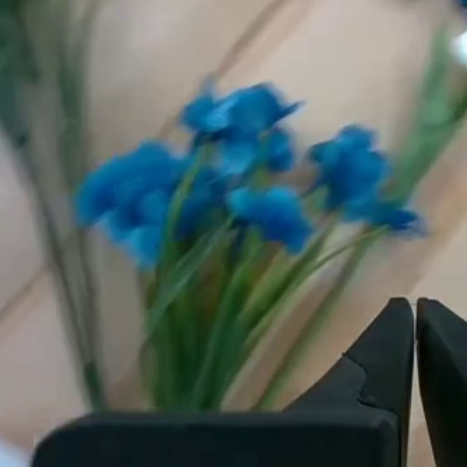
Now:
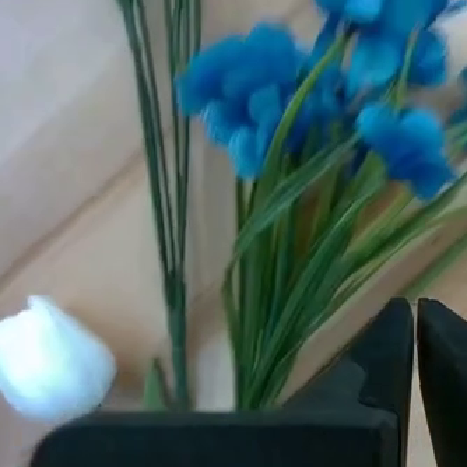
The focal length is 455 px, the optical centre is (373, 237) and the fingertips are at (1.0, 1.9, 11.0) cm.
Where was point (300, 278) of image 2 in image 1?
[210, 340]
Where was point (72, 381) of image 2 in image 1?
out of view
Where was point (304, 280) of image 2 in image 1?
[213, 341]
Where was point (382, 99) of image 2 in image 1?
[247, 183]
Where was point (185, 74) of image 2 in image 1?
[81, 190]
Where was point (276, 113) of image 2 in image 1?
[163, 209]
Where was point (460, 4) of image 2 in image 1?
[292, 109]
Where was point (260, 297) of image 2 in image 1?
[178, 364]
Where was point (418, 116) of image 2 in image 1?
[278, 190]
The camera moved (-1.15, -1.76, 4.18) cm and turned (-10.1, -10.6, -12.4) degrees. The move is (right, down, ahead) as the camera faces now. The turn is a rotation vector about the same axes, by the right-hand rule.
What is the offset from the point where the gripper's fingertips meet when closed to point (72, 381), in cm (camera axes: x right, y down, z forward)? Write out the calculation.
Match in image 1: out of view, so can't triangulate
Depth by eye ≈ 17.7 cm
Right of the camera ≈ -11.9 cm
Down from the camera ≈ 5.7 cm
Offset = (right, down, depth) - fingertips = (-11.9, 5.7, 17.7) - (1.0, 1.9, 11.0) = (-12.9, 3.8, 6.7) cm
Between the fingers? no
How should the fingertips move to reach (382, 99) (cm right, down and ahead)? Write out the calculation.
Match in image 1: (247, 183)
Lens distortion: small
Without the rotation = (247, 183) rotated by (10.1, 10.6, 12.4) degrees = (354, 85)
Parallax in x = 354 - 382 = -28 px
Pixels from centre = 354 - 373 = -19 px
Depth = (focal length · move right - pixels from centre · move ahead) / parallax = (455 · (-1.15) - (-19) · 4.18) / (-28) = (-523.25 - (-79.42)) / (-28) = -443.83 / (-28) = 15.9 cm
Right of the camera = (x - centre x) · depth / focal length = (382 - 373) · 15.9 / 455 = 0.3 cm
Down from the camera = (y - centre y) · depth / focal length = (99 - 237) · 15.9 / 455 = -4.8 cm
Offset = (right, down, depth) - fingertips = (0.3, -4.8, 15.9) - (1.0, 1.9, 11.0) = (-0.7, -6.7, 4.9) cm
Between the fingers? no
